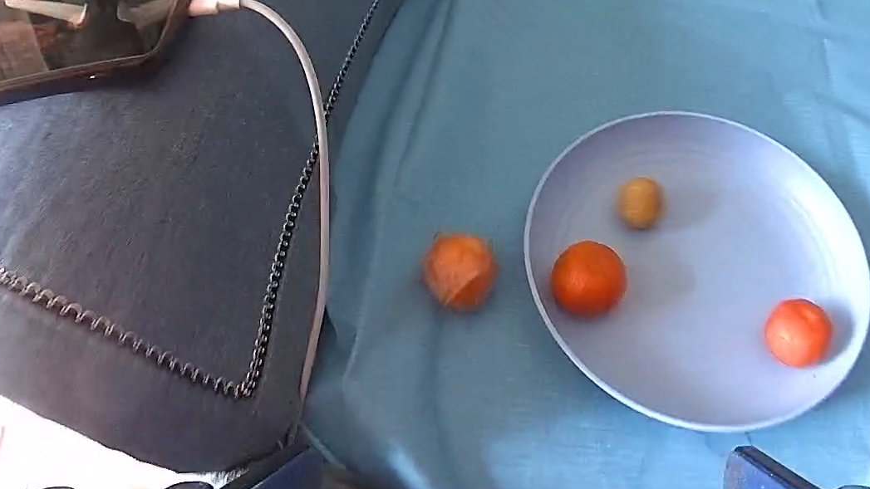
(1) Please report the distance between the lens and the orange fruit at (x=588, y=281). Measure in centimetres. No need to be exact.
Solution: 30 cm
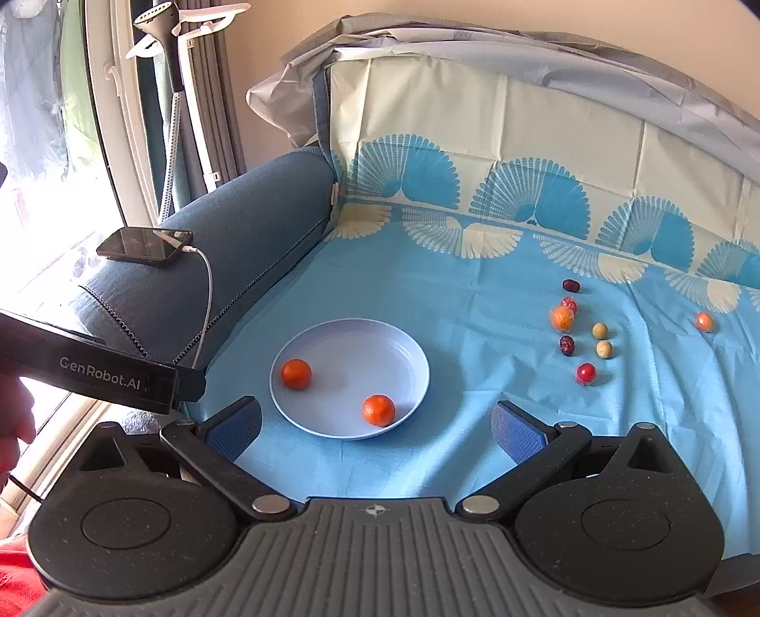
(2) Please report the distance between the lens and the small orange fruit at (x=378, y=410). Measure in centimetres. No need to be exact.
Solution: 38 cm
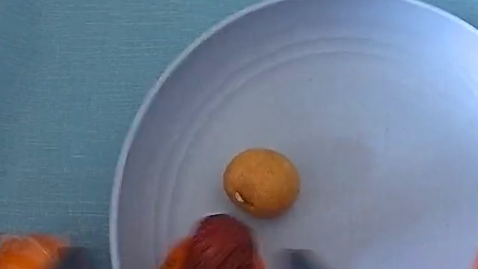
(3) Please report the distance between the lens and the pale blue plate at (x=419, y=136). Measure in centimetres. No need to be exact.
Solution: 22 cm
